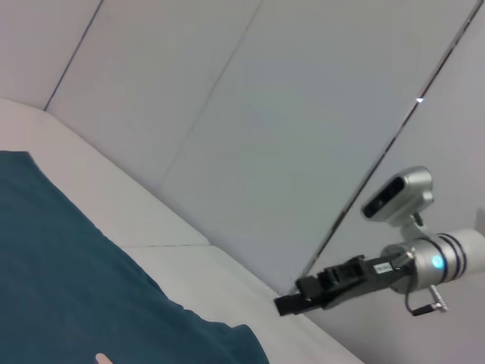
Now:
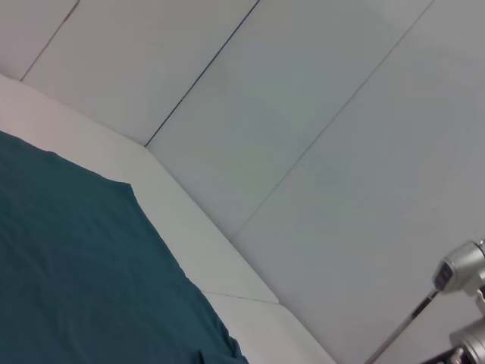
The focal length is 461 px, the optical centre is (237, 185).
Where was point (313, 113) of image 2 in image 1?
[213, 49]
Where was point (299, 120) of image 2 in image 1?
[201, 59]
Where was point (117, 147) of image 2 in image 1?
[11, 115]
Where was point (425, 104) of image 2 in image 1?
[318, 24]
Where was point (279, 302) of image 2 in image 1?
[209, 243]
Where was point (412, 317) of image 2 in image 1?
[333, 230]
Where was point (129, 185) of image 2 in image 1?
[26, 153]
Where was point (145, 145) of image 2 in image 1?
[44, 109]
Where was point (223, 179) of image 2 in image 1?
[135, 131]
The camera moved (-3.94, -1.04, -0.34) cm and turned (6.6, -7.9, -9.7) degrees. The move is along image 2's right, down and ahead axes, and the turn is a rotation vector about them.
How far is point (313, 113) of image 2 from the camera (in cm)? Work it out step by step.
Match in image 1: (213, 49)
Lens distortion: small
With the camera's turn undone = (213, 49) rotated by (-6.6, 7.9, 9.7) degrees = (295, 108)
Shift in x = 295 - 313 = -18 px
Pixels from centre = 295 - 237 = 58 px
Depth = (focal length * move right - pixels from centre * move ahead) / shift = (461 * (-3.94) - 58 * (-0.34)) / (-18) = (-1816.34 - (-19.72)) / (-18) = -1796.62 / (-18) = 99.8 cm
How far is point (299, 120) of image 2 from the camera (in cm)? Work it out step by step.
Match in image 1: (201, 59)
Lens distortion: small
With the camera's turn undone = (201, 59) rotated by (-6.6, 7.9, 9.7) degrees = (281, 115)
Shift in x = 281 - 299 = -18 px
Pixels from centre = 281 - 237 = 44 px
Depth = (focal length * move right - pixels from centre * move ahead) / shift = (461 * (-3.94) - 44 * (-0.34)) / (-18) = (-1816.34 - (-14.96)) / (-18) = -1801.38 / (-18) = 100.1 cm
